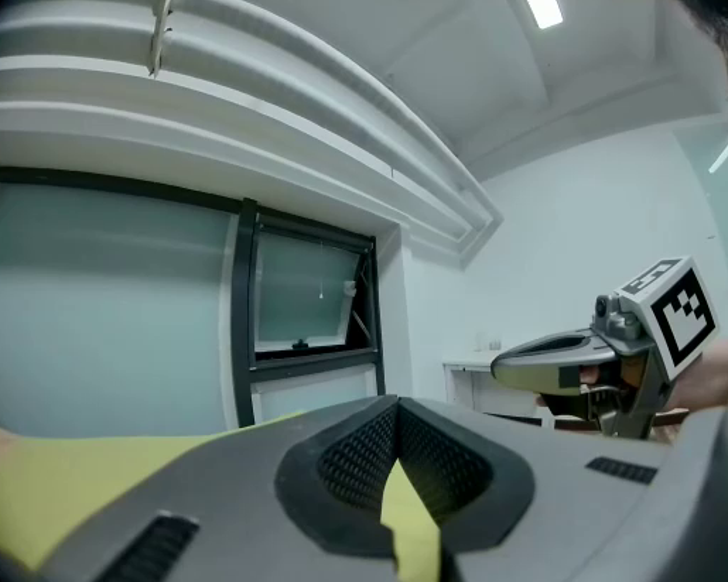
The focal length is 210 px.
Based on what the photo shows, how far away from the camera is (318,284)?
1502mm

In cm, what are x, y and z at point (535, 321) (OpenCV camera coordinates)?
(140.3, 24.9, 141.4)

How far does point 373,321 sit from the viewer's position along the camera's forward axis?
1468 millimetres

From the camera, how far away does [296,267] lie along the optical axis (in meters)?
1.390

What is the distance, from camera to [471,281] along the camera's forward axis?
1.907m

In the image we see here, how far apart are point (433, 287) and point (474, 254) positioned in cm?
70.5

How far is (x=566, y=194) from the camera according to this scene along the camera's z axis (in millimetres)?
1210

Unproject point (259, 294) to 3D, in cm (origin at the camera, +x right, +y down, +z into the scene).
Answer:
(-63.7, 1.9, 126.3)

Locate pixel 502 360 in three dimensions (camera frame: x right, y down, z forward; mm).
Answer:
(115, 59, 151)

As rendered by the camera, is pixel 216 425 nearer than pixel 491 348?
Yes

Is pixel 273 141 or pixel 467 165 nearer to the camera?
pixel 273 141

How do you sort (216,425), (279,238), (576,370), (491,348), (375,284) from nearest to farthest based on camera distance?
1. (576,370)
2. (216,425)
3. (279,238)
4. (375,284)
5. (491,348)

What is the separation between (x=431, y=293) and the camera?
60.79 inches

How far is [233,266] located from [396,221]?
0.994 meters

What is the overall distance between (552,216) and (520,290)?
27.29 inches

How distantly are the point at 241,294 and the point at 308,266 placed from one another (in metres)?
0.546

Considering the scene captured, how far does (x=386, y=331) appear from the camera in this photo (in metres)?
1.415

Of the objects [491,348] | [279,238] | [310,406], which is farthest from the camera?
[491,348]

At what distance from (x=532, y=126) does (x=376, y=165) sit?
5.828 feet

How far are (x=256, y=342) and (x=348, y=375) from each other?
621 millimetres

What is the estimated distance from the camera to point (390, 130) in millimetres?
1582

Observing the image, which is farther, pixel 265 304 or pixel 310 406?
pixel 265 304

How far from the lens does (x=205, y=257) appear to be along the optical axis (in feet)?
3.166
